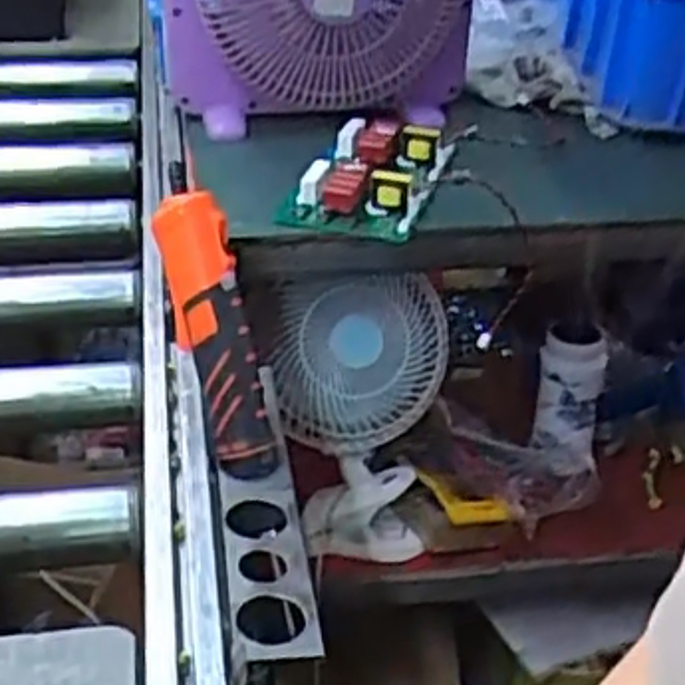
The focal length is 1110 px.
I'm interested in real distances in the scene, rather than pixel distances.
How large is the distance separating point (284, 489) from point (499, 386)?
0.725m

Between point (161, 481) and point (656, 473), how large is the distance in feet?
2.500

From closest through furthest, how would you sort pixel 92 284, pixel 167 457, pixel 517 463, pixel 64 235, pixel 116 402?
pixel 167 457, pixel 116 402, pixel 92 284, pixel 64 235, pixel 517 463

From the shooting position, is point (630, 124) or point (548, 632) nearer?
point (630, 124)

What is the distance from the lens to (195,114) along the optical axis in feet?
3.647

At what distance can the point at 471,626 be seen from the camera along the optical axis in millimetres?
1358

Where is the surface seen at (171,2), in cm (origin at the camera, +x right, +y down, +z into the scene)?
(-16.6, -32.9, 107.4)

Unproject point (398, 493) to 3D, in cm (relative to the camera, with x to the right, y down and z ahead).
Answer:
(5.9, 15.9, 117.1)

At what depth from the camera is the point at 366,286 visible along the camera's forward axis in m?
1.052

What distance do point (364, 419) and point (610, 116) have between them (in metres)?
0.402

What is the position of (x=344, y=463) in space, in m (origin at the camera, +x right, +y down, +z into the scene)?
(0.002, 0.128, 1.170)

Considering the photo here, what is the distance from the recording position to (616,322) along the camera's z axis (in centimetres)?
146.4

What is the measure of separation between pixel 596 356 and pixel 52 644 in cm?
80.7

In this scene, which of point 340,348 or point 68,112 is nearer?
point 340,348

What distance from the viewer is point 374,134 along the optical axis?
1.046 metres

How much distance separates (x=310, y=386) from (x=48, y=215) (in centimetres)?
29.5

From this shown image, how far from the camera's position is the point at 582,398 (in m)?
1.249

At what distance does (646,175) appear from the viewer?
3.538 ft

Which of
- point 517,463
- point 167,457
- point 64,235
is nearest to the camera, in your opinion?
point 167,457

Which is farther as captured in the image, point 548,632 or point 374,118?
point 548,632

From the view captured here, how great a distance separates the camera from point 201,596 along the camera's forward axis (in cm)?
62.5

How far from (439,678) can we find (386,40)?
0.740 m

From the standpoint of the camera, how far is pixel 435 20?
3.580ft
